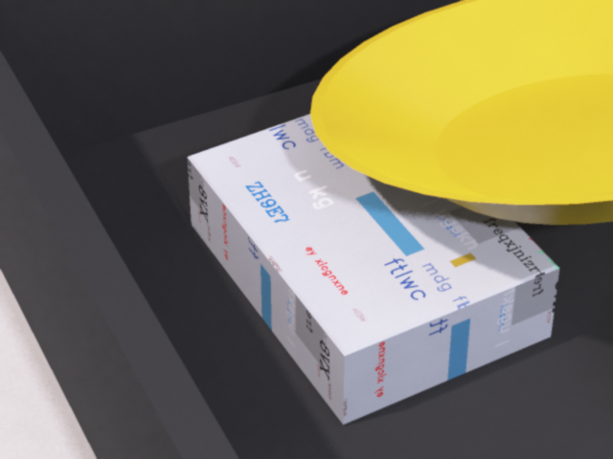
**depth from camera for the spot at pixel (x=558, y=424)**
19.4 inches from the camera.

**I'd like to know the distance between the box @ (x=366, y=269) and the spot at pixel (x=107, y=10).**
My estimate is 4.8 inches.

**Is the box @ (x=366, y=269) farther from the camera than the spot at pixel (x=155, y=76), or is it the other way around?**
I'd go with the spot at pixel (x=155, y=76).

